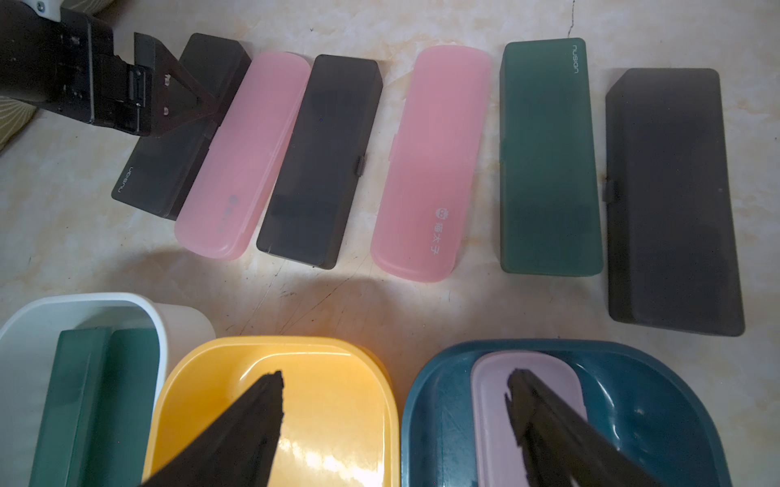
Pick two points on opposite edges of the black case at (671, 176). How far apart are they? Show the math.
Real size ~ 20.3 cm
Edges: (667, 68), (677, 329)
Size in the image = sqrt((677 - 667)**2 + (329 - 68)**2) = 261 px
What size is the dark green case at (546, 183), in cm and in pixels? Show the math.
Real size ~ 20.4 cm
Edges: (538, 41), (552, 274)
Size in the image = sqrt((552 - 538)**2 + (274 - 41)**2) = 233 px
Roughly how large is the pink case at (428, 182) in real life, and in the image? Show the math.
Real size ~ 22.5 cm
Edges: (408, 279), (457, 46)
Size in the image = sqrt((457 - 408)**2 + (279 - 46)**2) = 238 px
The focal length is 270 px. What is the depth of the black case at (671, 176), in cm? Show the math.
Depth = focal length * real size / size in the image = 270 * 20.3 / 261 = 21.0 cm
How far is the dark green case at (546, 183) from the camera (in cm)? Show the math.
Depth = focal length * real size / size in the image = 270 * 20.4 / 233 = 23.6 cm
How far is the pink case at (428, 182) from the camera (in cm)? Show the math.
Depth = focal length * real size / size in the image = 270 * 22.5 / 238 = 25.5 cm
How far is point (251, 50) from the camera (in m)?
0.35
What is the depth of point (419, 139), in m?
0.26
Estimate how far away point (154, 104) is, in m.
0.22
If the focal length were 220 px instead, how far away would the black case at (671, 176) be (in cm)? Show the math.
Depth = focal length * real size / size in the image = 220 * 20.3 / 261 = 17.1 cm
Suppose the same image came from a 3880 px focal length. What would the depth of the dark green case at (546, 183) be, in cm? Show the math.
Depth = focal length * real size / size in the image = 3880 * 20.4 / 233 = 339.7 cm
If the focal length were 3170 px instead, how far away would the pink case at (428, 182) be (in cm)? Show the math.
Depth = focal length * real size / size in the image = 3170 * 22.5 / 238 = 299.7 cm
